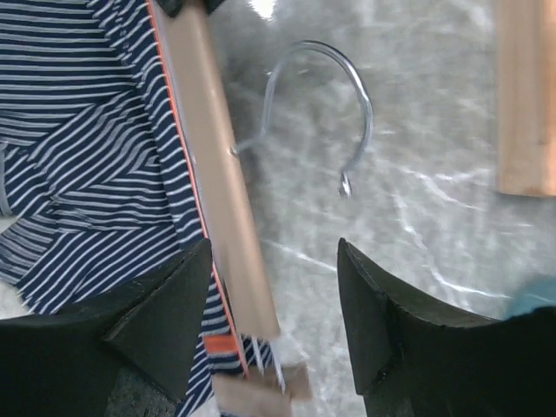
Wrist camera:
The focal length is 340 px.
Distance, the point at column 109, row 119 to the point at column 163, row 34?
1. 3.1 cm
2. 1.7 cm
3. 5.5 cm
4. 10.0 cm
4

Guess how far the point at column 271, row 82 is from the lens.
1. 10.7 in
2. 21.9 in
1

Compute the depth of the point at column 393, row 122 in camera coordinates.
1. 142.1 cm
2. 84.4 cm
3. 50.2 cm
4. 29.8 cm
4

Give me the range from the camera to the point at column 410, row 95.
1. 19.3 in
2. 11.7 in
2

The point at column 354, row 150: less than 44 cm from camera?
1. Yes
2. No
1

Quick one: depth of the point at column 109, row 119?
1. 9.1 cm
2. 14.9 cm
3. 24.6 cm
3

